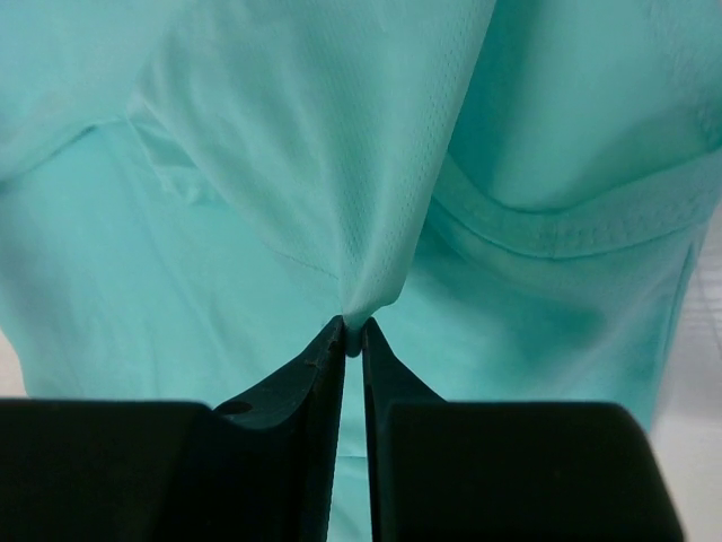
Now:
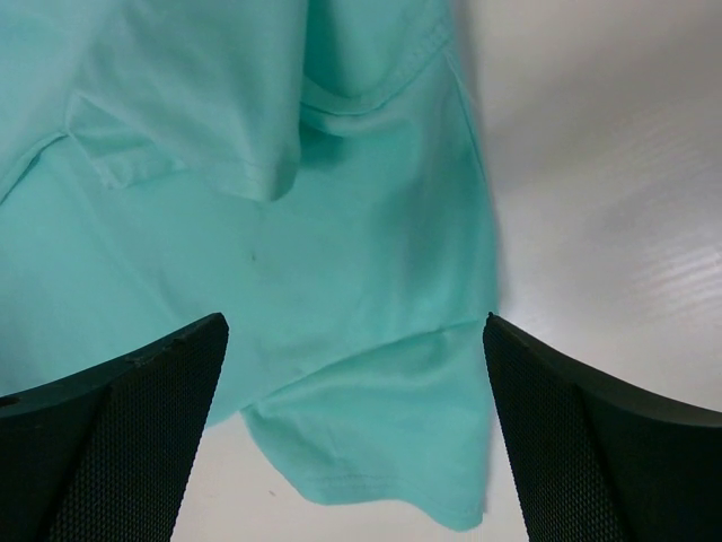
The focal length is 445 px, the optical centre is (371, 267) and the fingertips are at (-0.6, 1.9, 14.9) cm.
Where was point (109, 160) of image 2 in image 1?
[174, 173]
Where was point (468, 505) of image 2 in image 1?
out of view
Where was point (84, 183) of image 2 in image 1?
[142, 175]
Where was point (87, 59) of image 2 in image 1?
[158, 55]
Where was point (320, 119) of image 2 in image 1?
[455, 231]
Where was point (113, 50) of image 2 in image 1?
[190, 62]
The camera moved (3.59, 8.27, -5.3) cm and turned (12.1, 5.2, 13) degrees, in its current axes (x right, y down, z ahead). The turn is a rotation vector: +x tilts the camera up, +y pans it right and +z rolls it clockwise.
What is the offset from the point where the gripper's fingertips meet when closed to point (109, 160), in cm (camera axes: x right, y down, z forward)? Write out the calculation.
Same point in image 1: (174, 173)
Lens distortion: small
Corrected for the turn = (174, 173) rotated by (-12.1, -5.2, -13) degrees = (120, 318)
Disparity in y = 318 − 160 = 158 px
Pixels from centre = 318 − 267 = 51 px
Depth = (focal length × move down − pixels from centre × move ahead) / disparity = (445 × 8.27 − 51 × (-5.3)) / 158 = (3680.15 − (-270.3)) / 158 = 3950.45 / 158 = 25.0 cm
Right of the camera ≈ -14.9 cm
Down from the camera ≈ -6.1 cm
From the fingertips = (right, down, depth) − fingertips = (-14.9, -6.1, 25.0) − (-0.6, 1.9, 14.9) = (-14.3, -8.0, 10.1) cm
Between the fingers? no
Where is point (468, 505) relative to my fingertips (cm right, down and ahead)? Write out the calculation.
Same point in image 1: out of view, so can't triangulate
Depth by eye ≈ 25.6 cm
Right of the camera ≈ 5.7 cm
Down from the camera ≈ 13.8 cm
From the fingertips = (right, down, depth) − fingertips = (5.7, 13.8, 25.6) − (-0.6, 1.9, 14.9) = (6.3, 11.9, 10.7) cm
Between the fingers? no
